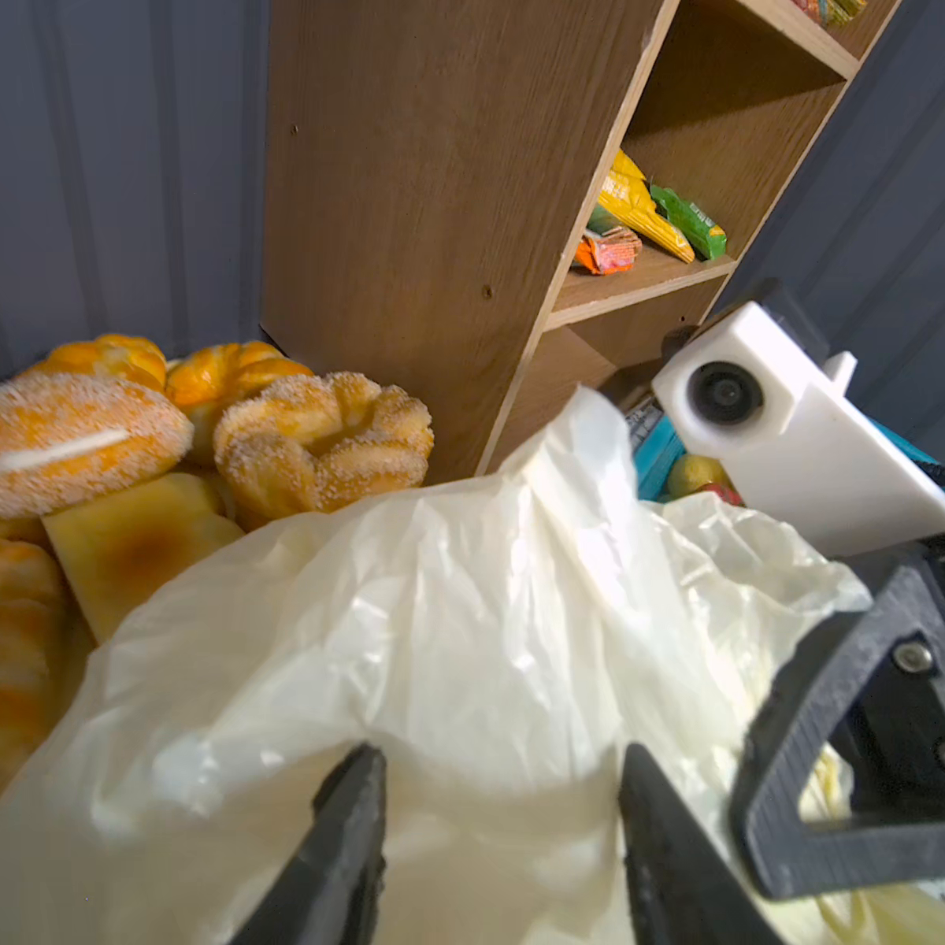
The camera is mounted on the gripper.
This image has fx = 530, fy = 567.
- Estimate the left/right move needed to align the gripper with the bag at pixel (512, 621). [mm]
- 3 millimetres to the right
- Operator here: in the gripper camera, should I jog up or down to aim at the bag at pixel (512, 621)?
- Up
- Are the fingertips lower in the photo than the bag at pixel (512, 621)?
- Yes
